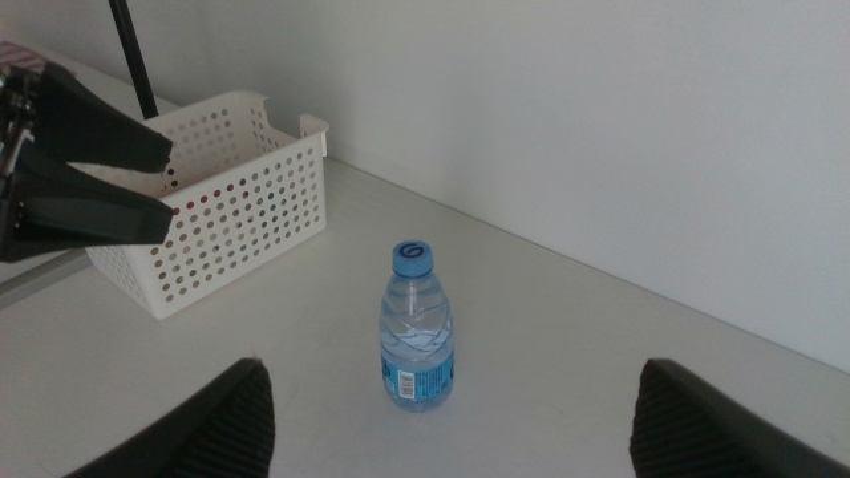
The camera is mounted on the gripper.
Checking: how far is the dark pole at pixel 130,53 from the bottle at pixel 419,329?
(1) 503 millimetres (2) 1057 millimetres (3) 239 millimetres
1
